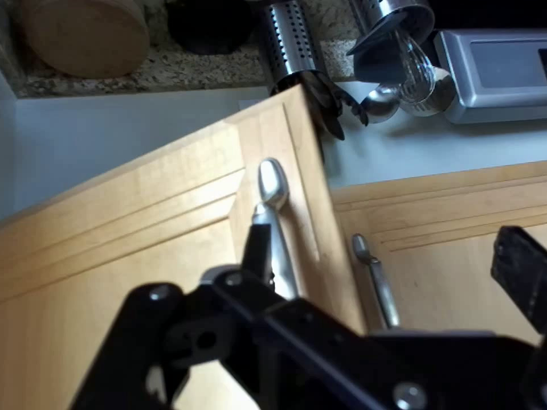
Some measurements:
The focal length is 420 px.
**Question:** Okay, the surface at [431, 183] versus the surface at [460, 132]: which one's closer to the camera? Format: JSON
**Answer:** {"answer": "surface at [431, 183]"}

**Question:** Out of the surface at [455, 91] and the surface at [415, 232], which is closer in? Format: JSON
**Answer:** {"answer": "surface at [415, 232]"}

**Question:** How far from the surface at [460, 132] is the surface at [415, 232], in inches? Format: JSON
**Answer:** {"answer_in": 23.2}

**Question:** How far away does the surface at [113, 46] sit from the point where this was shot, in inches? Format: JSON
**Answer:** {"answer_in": 28.9}

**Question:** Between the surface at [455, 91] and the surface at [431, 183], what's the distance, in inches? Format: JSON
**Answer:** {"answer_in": 15.9}

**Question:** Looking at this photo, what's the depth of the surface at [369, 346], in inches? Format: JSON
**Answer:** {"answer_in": 3.2}

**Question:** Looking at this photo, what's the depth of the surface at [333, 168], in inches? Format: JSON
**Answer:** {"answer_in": 32.1}

